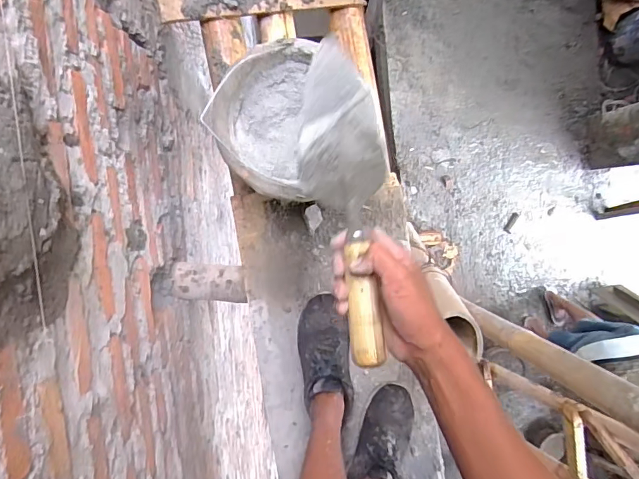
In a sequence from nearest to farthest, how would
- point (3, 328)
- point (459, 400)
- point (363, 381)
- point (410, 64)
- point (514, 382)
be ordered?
point (459, 400) → point (3, 328) → point (363, 381) → point (514, 382) → point (410, 64)

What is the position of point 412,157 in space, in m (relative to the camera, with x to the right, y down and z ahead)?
(0.552, -0.489, 2.700)

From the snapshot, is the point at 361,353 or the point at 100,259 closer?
the point at 361,353

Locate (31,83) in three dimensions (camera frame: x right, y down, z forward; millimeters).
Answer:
(-321, -175, 510)

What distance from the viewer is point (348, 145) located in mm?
465

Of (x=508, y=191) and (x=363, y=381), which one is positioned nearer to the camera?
(x=363, y=381)

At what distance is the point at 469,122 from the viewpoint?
263.3cm

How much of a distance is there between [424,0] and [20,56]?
2518 millimetres

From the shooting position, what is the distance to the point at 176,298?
1.001 m

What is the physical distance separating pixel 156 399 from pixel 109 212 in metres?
0.339

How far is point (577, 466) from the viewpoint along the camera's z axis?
1825 millimetres

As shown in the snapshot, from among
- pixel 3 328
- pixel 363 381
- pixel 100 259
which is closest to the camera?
pixel 3 328

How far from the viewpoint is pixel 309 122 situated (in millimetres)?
458

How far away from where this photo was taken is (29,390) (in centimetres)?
46.6

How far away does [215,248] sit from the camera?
1.407 m

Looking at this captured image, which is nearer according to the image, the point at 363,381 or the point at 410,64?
the point at 363,381

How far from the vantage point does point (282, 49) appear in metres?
0.734

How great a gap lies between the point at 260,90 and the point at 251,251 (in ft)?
0.991

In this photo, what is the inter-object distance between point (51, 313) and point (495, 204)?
8.555 ft

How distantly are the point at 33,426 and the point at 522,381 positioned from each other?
7.010 ft

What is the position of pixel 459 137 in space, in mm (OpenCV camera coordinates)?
(809, -593, 2646)

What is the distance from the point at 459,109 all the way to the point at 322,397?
2.204m

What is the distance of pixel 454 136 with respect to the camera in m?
2.642
